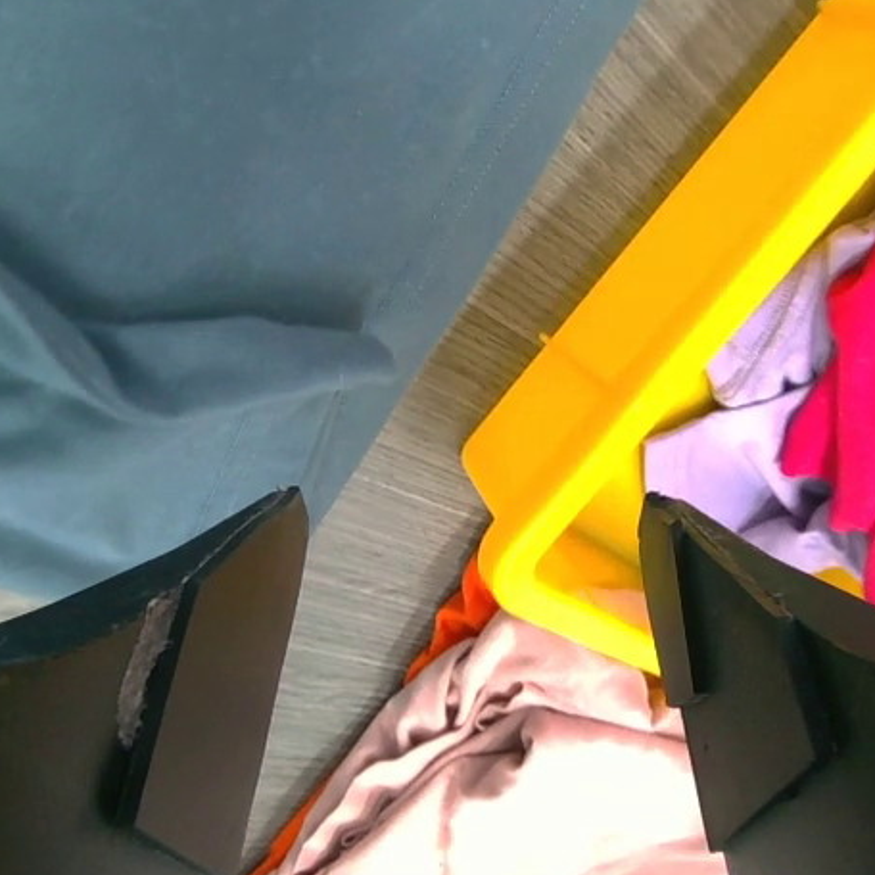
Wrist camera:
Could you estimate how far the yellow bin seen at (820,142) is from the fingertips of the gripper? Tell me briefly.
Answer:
It measures 5.0 inches.
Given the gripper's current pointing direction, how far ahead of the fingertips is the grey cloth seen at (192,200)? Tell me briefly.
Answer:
That'd be 2.8 inches.
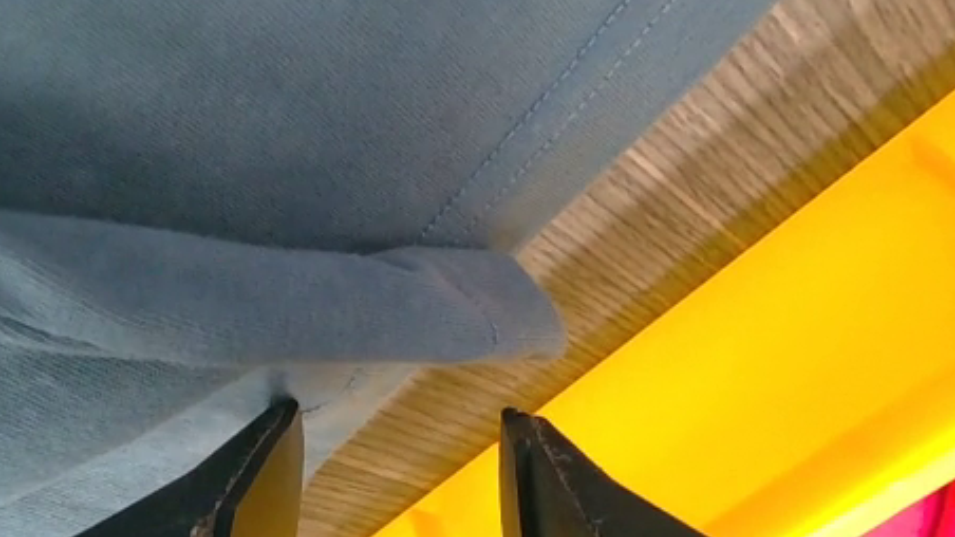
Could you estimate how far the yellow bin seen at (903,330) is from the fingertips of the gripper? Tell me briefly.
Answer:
It measures 3.4 inches.
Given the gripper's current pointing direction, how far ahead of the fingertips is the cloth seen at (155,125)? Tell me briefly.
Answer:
That'd be 0.6 inches.
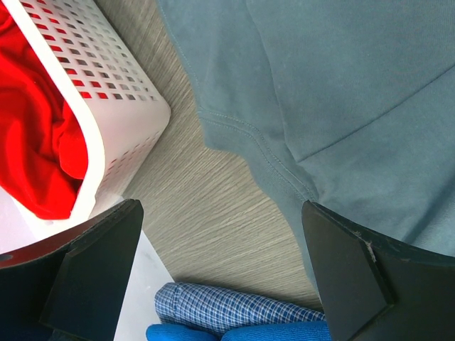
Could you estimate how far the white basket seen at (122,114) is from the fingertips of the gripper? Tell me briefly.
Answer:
It measures 4.6 inches.
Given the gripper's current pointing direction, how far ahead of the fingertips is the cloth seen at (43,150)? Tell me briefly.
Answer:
That'd be 3.8 inches.
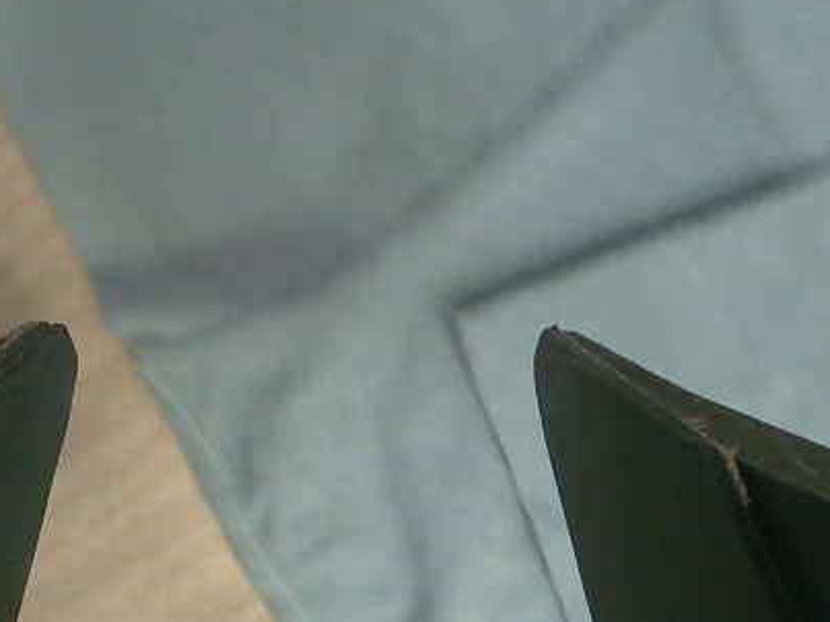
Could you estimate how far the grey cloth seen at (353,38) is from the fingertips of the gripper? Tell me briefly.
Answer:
It measures 3.4 inches.
